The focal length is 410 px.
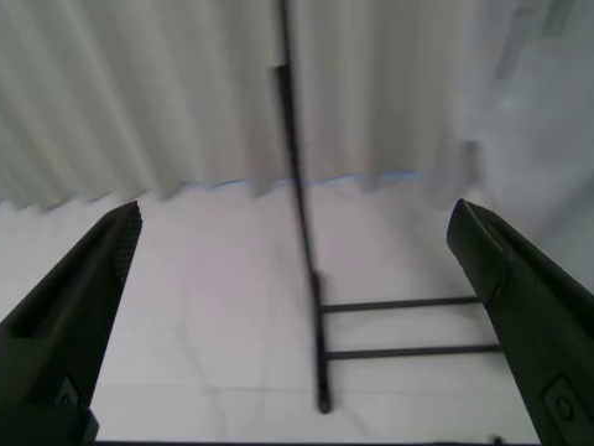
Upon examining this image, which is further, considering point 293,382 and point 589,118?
point 293,382

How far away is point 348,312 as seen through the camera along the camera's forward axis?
1149mm

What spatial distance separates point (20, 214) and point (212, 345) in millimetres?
1112

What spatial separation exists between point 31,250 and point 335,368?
3.933 feet

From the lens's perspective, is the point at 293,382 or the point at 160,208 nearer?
the point at 293,382

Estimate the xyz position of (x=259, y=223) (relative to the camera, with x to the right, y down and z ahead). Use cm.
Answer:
(-13.8, 0.3, 143.7)

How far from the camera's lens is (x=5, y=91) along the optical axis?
123.8cm

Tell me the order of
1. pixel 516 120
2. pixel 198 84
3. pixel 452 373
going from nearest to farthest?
pixel 516 120 → pixel 452 373 → pixel 198 84

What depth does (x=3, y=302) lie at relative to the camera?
1.26 metres

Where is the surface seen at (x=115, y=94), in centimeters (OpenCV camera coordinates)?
(-58.1, -41.1, 124.0)

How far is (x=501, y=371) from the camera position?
99.5 centimetres

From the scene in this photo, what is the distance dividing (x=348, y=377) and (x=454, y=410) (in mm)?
246

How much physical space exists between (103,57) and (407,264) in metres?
1.11

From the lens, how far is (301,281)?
1233mm

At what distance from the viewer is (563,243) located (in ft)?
1.96

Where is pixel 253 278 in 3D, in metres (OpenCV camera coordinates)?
(-0.140, 0.174, 1.259)

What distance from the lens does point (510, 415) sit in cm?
93.1

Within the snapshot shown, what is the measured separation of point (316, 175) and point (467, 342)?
30.87 inches

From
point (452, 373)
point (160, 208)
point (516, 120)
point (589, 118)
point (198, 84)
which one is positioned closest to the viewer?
point (589, 118)

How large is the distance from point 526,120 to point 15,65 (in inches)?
54.45

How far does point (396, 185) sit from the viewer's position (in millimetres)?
1523

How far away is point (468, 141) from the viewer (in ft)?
2.30

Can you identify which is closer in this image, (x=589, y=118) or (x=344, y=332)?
(x=589, y=118)
